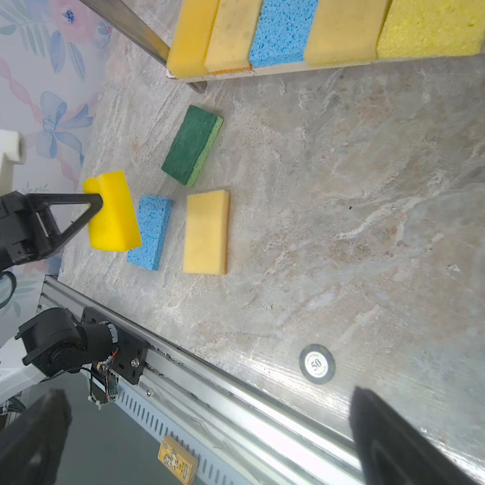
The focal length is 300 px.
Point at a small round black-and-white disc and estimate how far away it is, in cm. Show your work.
Location: (315, 364)
Edges: (299, 364), (335, 364)
Span in the image = 335 - 299 = 36 px
Real span ≈ 3.9 cm
Depth = focal length * real span / span in the image = 300 * 3.9 / 36 = 32.5 cm
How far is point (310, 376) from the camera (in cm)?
34.4
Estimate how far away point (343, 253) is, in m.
0.345
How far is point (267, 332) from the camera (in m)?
0.387
